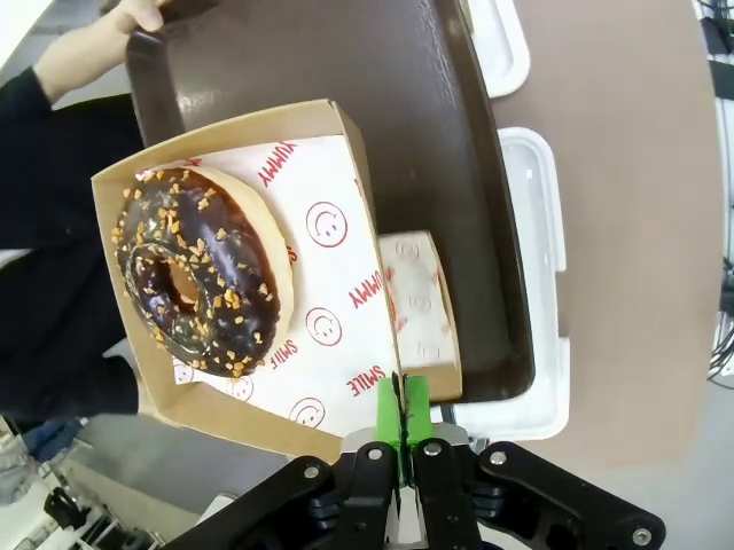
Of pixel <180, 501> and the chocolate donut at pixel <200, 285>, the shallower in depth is the chocolate donut at pixel <200, 285>.
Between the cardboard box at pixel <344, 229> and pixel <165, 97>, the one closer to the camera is the cardboard box at pixel <344, 229>.
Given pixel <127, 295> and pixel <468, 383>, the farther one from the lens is pixel <468, 383>.
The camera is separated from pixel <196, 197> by 136 millimeters.
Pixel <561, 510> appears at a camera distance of 78 millimeters.
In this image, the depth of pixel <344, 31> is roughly 262 millimeters.
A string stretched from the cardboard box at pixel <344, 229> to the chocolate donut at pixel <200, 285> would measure 57 millimeters.
